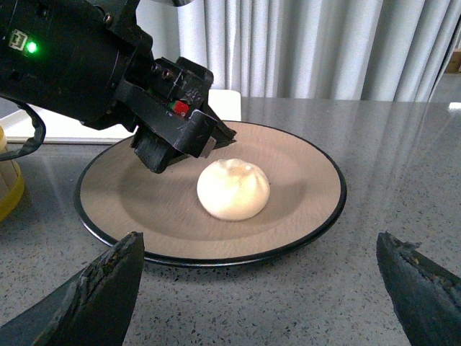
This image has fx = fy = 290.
Operator: Quick one: is the cream-white bun at column 233, row 189 under 0.1 meters wide?
Robot: yes
Operator: What distance separates the black-rimmed plate at column 302, row 179 from the cream-white bun at column 233, row 189? Tell me briefly.
Robot: Roughly 0.082 meters in a straight line.
Operator: Estimate the distance from the camera to the black-rimmed plate at column 302, row 179. Tell me briefly.
Robot: Depth: 0.261 meters.
Operator: How far does the camera sit from the cream-white bun at column 233, row 189? Tell me briefly.
Robot: Depth: 0.210 meters.
